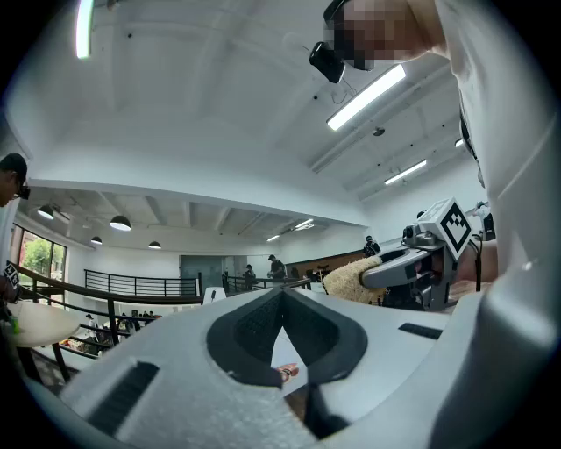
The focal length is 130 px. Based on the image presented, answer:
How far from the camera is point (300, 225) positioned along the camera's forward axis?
5506 millimetres

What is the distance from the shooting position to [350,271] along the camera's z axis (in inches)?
6.84

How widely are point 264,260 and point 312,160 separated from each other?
4935 mm

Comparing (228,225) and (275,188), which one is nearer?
(275,188)

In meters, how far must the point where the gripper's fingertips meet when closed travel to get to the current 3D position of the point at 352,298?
0.12

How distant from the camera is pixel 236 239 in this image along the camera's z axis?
673.0 centimetres

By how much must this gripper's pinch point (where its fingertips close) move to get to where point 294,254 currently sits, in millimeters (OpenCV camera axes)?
(667, 1560, 6434)

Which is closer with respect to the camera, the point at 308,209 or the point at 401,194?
the point at 308,209

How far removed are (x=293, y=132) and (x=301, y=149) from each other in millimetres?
477

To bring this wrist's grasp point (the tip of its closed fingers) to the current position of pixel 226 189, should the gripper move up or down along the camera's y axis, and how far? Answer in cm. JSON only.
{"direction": "up", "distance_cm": 49.6}

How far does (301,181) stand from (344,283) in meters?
2.70

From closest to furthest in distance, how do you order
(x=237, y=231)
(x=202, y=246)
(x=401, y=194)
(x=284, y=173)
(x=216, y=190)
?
1. (x=216, y=190)
2. (x=284, y=173)
3. (x=401, y=194)
4. (x=202, y=246)
5. (x=237, y=231)

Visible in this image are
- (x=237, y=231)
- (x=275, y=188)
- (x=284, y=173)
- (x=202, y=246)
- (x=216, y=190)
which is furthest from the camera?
(x=237, y=231)

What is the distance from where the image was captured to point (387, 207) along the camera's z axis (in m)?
3.81

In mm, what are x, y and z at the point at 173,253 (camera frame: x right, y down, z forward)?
(-4855, 1374, 4988)

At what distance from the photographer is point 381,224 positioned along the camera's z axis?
390.2 cm

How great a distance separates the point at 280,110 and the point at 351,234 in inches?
182.97

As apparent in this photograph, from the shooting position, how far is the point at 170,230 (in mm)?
5042

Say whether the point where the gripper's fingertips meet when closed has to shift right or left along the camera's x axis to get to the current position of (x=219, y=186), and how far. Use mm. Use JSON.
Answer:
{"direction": "left", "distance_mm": 816}

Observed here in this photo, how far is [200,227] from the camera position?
229.55 inches

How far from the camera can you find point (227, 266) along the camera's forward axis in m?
6.24

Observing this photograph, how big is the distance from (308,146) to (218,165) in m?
1.96

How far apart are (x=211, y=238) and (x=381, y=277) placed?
7017mm

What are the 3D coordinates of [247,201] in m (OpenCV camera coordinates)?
(-0.459, -0.301, 1.790)

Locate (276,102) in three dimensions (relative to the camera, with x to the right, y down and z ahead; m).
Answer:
(-0.069, -2.000, 1.734)

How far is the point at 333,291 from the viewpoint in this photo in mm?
169

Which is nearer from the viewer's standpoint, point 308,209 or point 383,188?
point 308,209
